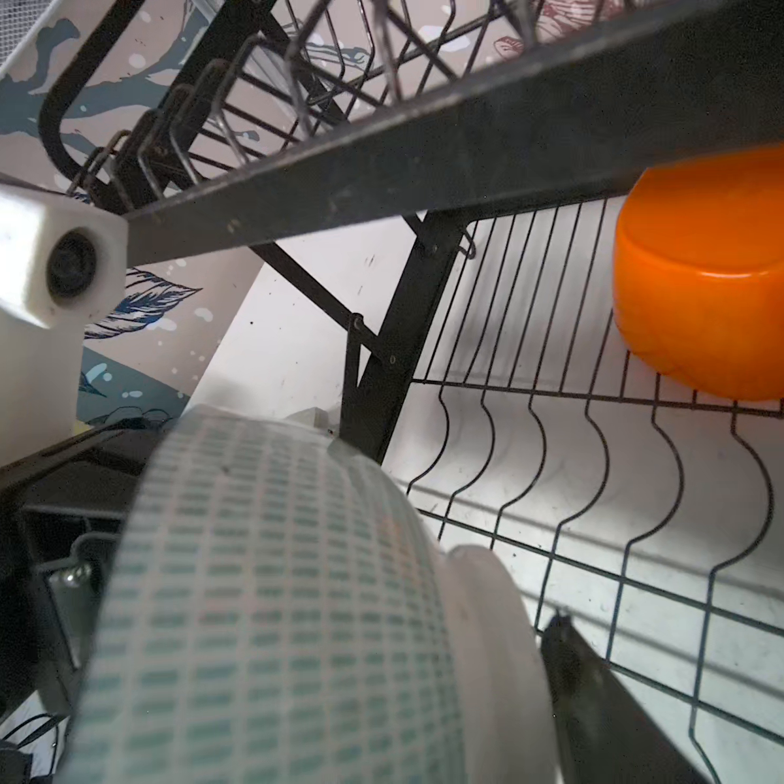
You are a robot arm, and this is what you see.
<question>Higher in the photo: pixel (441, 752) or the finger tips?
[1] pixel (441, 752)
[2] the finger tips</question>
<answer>2</answer>
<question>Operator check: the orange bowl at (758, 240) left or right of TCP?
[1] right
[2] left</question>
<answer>1</answer>
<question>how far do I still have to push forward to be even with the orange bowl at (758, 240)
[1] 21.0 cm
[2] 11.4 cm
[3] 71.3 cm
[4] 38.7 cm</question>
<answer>2</answer>
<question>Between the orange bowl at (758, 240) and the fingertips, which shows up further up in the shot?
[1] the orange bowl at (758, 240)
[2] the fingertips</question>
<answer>1</answer>
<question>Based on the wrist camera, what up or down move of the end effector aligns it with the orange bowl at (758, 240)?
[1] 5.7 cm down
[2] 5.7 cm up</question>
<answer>2</answer>
